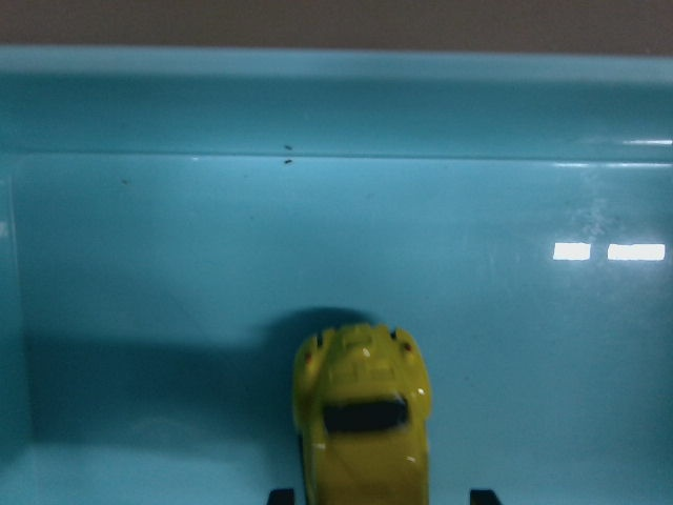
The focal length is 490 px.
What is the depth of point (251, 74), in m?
0.116
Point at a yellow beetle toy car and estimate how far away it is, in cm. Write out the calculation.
Pixel: (361, 399)
Opposite edges: (293, 414), (428, 414)
Apparent size = 428 − 293 = 135 px
Actual size ≈ 4.1 cm
Depth = focal length × actual size / apparent size = 490 × 4.1 / 135 = 14.9 cm
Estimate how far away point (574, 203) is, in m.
0.176
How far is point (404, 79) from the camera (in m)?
0.116
